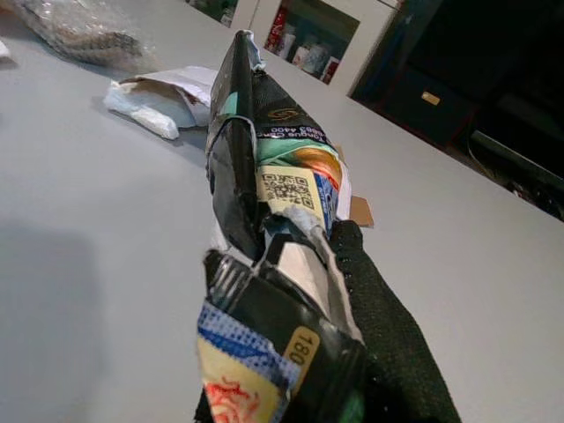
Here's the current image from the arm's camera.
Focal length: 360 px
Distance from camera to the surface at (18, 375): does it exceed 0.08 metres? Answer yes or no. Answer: Yes.
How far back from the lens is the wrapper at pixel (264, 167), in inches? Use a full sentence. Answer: Measured from the camera, the wrapper at pixel (264, 167) is 3.1 inches away.
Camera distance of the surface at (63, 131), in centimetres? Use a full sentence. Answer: In this image, the depth of the surface at (63, 131) is roughly 25.2 centimetres.
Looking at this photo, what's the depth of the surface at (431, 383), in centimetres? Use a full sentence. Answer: The surface at (431, 383) sits 6.0 centimetres from the camera.
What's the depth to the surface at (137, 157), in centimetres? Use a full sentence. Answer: Seen from the camera, the surface at (137, 157) lies at a depth of 26.5 centimetres.
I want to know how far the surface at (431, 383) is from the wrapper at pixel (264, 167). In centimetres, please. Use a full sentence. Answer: The distance of the surface at (431, 383) from the wrapper at pixel (264, 167) is about 5.2 centimetres.
